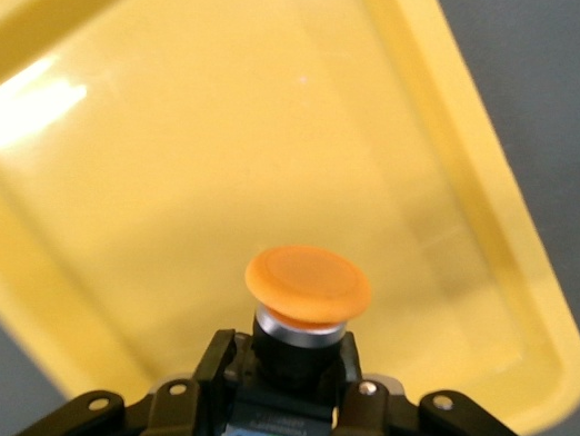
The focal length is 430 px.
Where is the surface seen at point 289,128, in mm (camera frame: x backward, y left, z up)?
(-221, 0, 46)

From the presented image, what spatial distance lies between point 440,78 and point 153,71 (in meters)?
0.138

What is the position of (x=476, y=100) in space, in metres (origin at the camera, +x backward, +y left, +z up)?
(-0.186, -0.082, 0.052)

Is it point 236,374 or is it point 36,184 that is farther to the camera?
point 36,184

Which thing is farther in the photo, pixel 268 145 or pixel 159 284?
pixel 159 284

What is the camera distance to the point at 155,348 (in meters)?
0.269

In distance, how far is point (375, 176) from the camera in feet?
0.744

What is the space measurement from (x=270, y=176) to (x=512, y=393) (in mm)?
192

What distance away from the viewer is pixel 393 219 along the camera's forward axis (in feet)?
0.768

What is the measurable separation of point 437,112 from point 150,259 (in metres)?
0.174

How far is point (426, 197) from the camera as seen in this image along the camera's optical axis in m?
0.229

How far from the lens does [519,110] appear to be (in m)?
0.215

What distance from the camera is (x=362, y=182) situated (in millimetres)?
228

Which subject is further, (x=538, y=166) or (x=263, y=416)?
(x=538, y=166)

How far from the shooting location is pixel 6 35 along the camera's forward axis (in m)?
0.193

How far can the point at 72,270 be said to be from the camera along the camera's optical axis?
0.832 ft

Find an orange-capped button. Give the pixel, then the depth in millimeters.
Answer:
[306, 287], 127 millimeters

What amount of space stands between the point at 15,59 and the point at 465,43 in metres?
0.220
